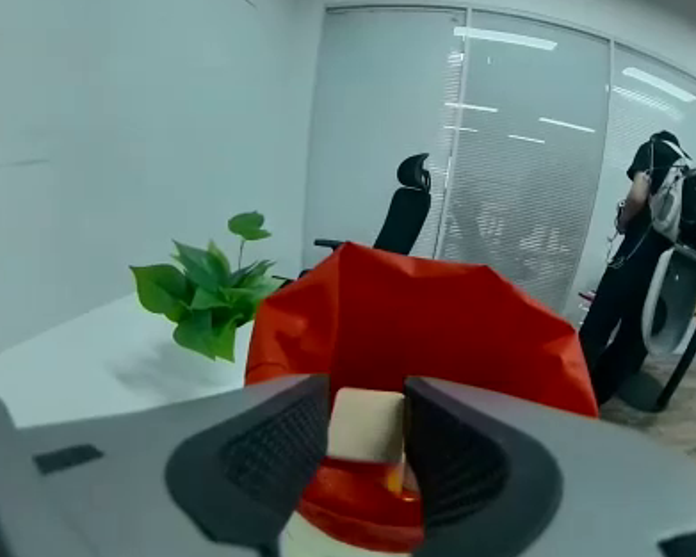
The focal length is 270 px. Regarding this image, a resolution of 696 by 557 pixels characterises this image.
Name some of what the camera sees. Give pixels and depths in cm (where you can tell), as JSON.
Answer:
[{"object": "container", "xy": [417, 326], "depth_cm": 18.2}, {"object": "pale wooden block", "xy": [364, 424]}]

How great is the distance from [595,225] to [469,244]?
961 millimetres

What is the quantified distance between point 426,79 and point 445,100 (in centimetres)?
20.9

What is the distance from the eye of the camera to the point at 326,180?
6.495 ft

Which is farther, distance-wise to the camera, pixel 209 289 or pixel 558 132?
pixel 558 132

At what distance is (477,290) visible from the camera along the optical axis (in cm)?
16.6

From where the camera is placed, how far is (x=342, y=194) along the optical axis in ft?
6.504

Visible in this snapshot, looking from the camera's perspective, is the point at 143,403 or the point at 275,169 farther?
the point at 275,169

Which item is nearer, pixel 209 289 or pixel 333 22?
pixel 209 289

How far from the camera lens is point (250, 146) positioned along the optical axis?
165.6 centimetres

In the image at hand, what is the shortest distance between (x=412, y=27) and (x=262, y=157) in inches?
57.24

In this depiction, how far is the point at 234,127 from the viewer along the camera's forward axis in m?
1.467

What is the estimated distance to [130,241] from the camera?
107.1cm

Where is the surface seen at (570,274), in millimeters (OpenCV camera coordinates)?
(1658, 14, 1629)

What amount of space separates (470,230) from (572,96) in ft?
3.989

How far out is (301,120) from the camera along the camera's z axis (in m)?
1.836

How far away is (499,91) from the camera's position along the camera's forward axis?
136.6cm

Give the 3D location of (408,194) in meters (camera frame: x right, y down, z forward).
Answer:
(0.314, -0.435, 1.323)
